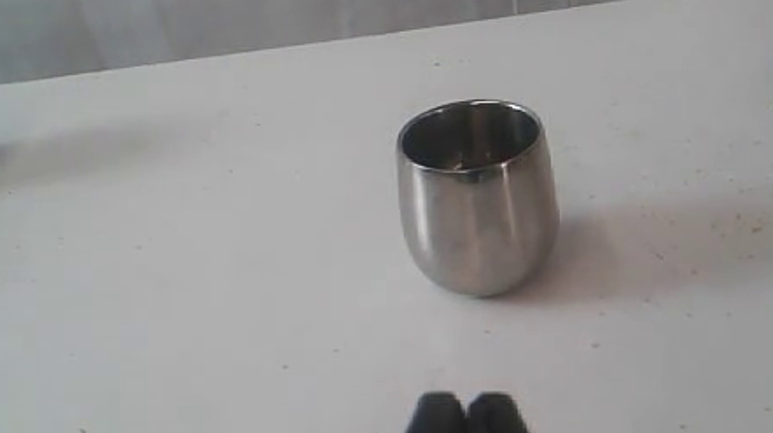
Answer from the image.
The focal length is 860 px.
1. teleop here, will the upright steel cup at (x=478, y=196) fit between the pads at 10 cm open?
Yes
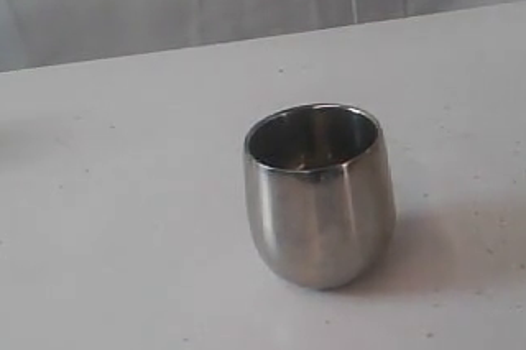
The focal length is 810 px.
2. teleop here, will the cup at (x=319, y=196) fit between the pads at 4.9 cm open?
No
